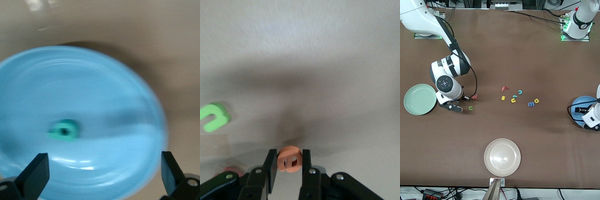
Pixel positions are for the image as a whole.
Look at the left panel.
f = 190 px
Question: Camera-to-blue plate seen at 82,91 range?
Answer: 0.200 meters

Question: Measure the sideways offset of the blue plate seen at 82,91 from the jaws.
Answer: 0.027 meters left

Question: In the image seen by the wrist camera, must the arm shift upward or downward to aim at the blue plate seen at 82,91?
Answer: up

